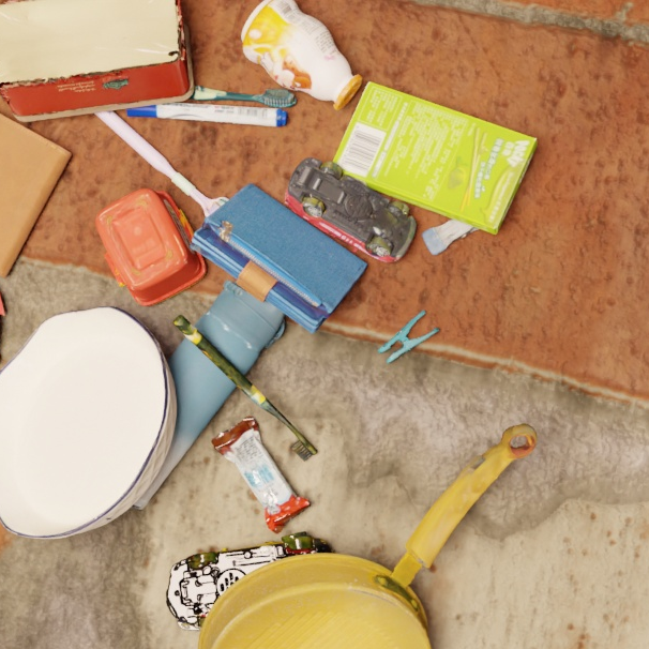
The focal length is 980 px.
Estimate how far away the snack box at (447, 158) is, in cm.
85.1
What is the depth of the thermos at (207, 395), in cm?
86.6
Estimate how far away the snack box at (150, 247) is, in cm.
86.0
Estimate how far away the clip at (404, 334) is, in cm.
87.3
